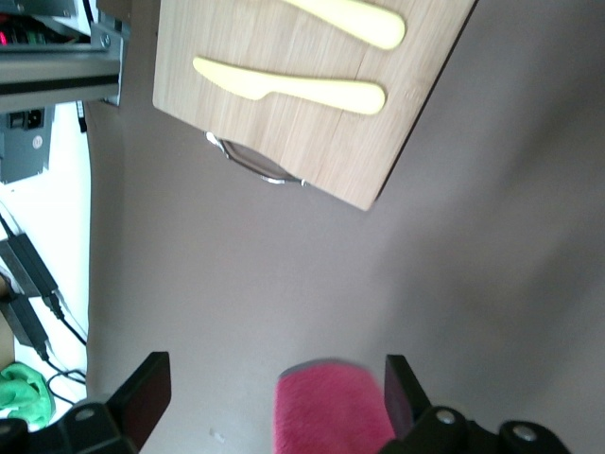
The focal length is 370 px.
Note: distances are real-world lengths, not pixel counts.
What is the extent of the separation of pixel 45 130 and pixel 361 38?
16.22 inches

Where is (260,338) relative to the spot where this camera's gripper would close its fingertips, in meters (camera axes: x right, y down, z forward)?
(-0.046, 0.080, 0.303)

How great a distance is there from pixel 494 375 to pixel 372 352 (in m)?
0.12

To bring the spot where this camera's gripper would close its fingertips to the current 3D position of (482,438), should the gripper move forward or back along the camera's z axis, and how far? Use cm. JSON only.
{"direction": "back", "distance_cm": 6.3}

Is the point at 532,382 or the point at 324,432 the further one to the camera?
the point at 532,382

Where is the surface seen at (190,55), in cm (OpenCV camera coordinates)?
(-10.2, -15.4, 32.3)

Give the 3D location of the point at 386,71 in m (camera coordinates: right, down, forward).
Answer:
(0.060, -0.116, 0.270)

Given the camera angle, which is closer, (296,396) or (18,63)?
(296,396)

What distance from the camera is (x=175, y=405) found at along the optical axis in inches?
24.51

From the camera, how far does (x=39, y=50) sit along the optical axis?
313 millimetres

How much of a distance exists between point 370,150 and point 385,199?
1.98 inches

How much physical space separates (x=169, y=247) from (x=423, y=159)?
322 mm

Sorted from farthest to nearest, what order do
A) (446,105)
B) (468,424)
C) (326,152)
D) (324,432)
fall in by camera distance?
(326,152) > (446,105) > (324,432) > (468,424)

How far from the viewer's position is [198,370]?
0.55 metres

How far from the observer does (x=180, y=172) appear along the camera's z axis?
403 mm

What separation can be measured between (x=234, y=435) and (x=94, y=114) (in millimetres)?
514

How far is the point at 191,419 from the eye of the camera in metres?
0.62

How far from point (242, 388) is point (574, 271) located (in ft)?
1.43

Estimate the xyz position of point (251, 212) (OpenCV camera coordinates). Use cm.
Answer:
(-5.6, -1.7, 38.8)

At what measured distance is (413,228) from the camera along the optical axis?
32.8 cm

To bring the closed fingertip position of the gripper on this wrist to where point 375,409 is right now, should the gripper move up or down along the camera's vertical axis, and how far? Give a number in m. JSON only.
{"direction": "down", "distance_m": 0.038}

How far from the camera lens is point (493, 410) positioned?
14.82 inches

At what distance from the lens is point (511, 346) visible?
0.34 metres

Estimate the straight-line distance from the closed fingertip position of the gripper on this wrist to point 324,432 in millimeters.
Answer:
50

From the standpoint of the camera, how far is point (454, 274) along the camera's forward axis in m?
0.33

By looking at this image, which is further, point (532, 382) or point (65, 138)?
point (65, 138)

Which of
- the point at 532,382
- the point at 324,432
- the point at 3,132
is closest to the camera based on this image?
the point at 324,432
